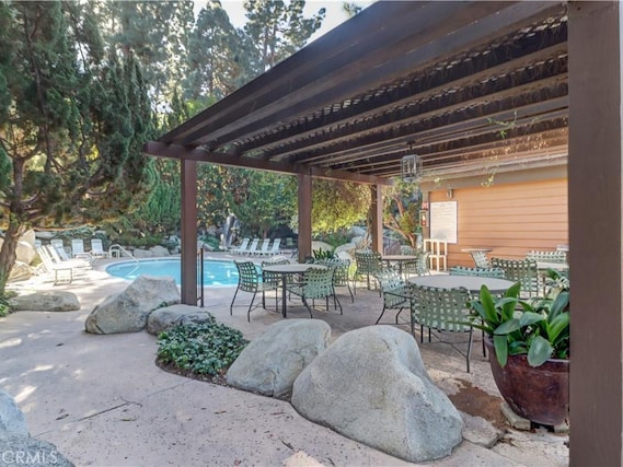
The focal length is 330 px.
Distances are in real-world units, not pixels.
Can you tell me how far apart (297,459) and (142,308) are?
352 centimetres

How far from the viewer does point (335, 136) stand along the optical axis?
16.3 feet

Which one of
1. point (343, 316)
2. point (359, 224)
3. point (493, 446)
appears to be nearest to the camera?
point (493, 446)

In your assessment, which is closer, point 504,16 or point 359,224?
point 504,16

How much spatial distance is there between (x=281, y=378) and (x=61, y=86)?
5.77 m

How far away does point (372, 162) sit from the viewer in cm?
682

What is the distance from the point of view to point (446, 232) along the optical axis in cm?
975

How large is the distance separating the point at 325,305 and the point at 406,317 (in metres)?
1.39

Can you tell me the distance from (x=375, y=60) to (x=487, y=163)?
556 centimetres

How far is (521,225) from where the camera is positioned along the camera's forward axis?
828 centimetres

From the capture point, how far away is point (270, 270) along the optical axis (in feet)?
16.2

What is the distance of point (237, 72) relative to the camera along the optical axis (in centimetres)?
1518

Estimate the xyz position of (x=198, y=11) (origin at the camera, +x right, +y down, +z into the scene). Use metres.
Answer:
(-5.01, -9.83, 14.60)

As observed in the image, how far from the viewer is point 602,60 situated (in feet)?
5.26

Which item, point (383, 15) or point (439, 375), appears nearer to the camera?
point (383, 15)

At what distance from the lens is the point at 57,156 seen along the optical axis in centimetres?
587

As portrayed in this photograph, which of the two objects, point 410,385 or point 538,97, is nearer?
point 410,385

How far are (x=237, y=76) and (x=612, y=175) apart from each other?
52.8 feet

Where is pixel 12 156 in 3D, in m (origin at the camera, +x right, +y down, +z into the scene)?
(-4.98, -1.27, 5.36)

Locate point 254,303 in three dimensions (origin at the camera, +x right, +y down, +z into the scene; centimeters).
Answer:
(-104, 127, 602)

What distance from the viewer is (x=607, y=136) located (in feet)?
5.24

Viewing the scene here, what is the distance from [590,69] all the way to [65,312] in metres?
6.99

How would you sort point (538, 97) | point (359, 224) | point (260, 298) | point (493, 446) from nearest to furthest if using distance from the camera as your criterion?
point (493, 446)
point (538, 97)
point (260, 298)
point (359, 224)
